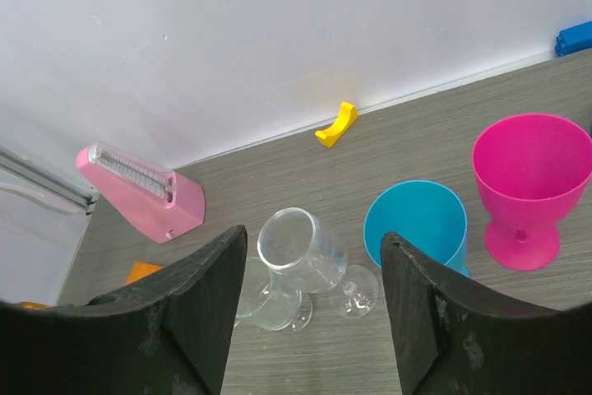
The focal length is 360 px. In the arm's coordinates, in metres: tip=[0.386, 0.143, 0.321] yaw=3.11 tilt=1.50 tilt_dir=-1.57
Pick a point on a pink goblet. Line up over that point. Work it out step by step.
Pink goblet: pixel (535, 151)
Where the gripper would land: (436, 362)
Error right in the picture ≈ 0.133 m
Error up in the picture ≈ 0.138 m
Picture right, in the arm's axes = (cos(yaw), sin(yaw)) = (cos(3.11), sin(3.11)) = (-1.000, 0.032)
Picture up, in the arm's axes = (-sin(yaw), cos(yaw)) = (-0.032, -1.000)
Move = error right × picture right + error up × picture up = 0.133 × (-1.000, 0.032) + 0.138 × (-0.032, -1.000) = (-0.137, -0.134) m
New position = tip + move = (0.386, 0.143) + (-0.137, -0.134) = (0.249, 0.009) m
Length of the move = √((-0.137)² + (-0.134)²) = 0.192 m
Lined up to begin with (within 0.02 m)? 0.192 ≥ 0.02, so no
